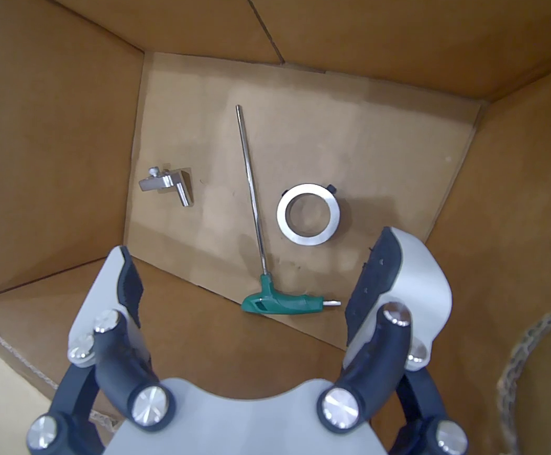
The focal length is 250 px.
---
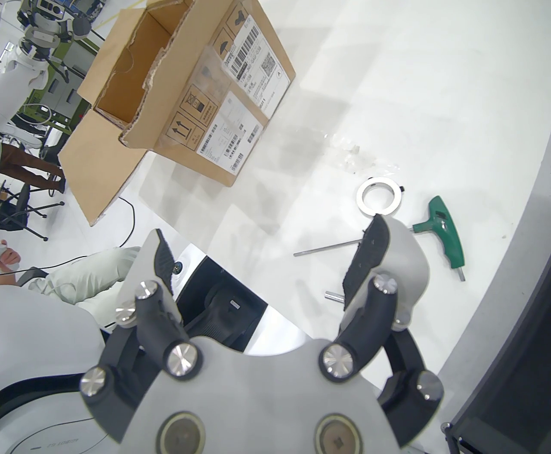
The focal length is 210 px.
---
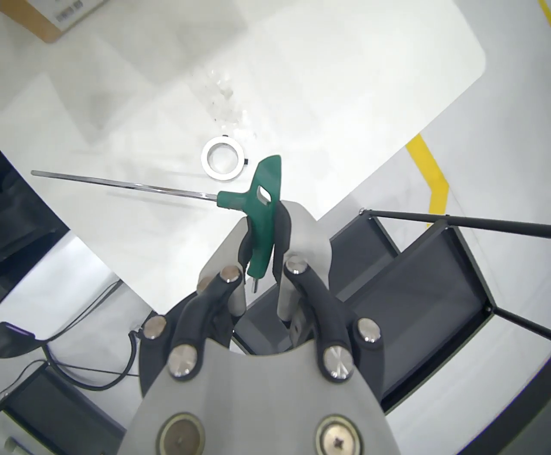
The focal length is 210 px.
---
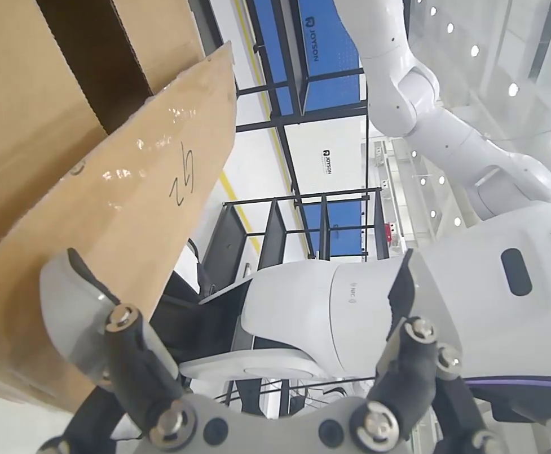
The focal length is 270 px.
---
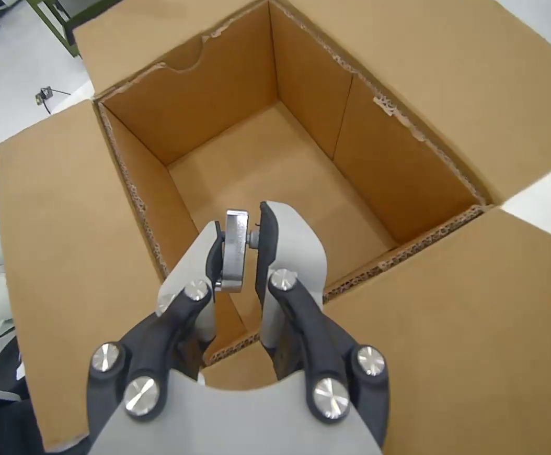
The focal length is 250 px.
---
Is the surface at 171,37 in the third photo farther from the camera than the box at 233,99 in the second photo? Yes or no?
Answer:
no
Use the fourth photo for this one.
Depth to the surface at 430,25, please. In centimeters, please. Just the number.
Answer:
477.4
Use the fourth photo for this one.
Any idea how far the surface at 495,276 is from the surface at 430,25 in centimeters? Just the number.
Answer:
626.3
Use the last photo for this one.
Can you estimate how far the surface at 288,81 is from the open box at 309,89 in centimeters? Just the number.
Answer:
5.1
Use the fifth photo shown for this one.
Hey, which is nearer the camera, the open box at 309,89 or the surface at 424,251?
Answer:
surface at 424,251
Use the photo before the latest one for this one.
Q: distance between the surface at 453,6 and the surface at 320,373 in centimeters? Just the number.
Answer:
596.7
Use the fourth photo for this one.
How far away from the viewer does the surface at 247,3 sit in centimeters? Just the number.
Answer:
253.1
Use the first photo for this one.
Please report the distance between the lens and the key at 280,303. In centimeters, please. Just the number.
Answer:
22.6
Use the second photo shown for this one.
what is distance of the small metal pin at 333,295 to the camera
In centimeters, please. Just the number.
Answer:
26.6
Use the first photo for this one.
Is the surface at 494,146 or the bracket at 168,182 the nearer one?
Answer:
surface at 494,146
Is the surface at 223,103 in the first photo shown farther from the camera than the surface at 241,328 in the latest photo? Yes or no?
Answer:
no
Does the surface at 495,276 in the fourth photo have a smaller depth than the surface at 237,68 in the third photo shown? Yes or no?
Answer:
no
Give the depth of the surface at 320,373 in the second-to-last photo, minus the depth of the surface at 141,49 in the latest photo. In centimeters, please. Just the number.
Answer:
23.8
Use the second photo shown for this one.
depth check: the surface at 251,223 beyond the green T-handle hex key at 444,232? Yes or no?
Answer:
yes
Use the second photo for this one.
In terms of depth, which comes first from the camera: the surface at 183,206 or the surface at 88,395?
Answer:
surface at 88,395
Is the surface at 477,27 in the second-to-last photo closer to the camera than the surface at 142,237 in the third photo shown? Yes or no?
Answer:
no
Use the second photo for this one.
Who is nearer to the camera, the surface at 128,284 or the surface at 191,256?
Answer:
surface at 128,284
